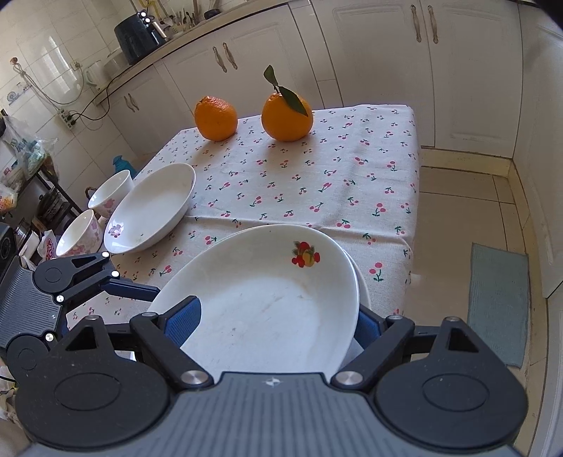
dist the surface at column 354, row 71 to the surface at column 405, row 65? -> 20.3 centimeters
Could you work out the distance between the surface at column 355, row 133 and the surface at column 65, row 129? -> 195.9 centimeters
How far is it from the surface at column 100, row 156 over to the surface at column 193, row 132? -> 156.1 centimeters
